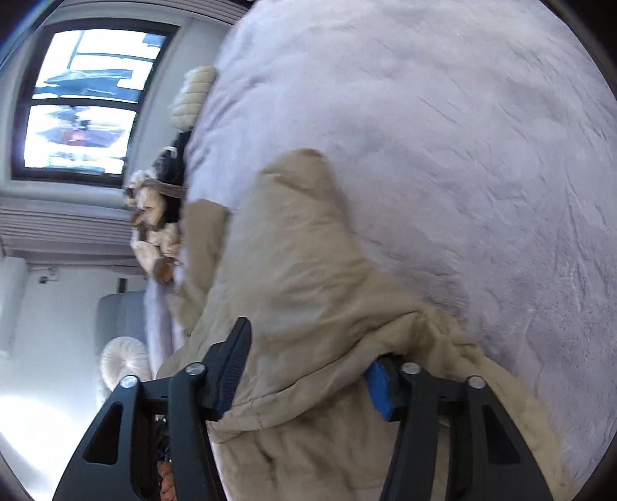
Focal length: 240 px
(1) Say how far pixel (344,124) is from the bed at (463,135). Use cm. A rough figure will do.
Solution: I'd say 10 centimetres.
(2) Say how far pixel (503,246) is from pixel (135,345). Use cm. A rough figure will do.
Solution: I'd say 149 centimetres.
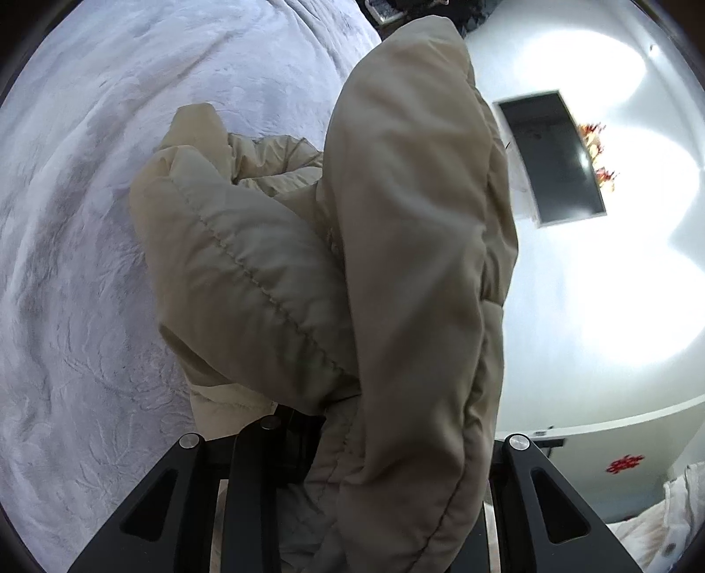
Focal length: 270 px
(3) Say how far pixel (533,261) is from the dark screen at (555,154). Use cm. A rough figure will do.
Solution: I'd say 61 centimetres.
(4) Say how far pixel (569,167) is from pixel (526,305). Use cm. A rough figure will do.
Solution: I'd say 81 centimetres.
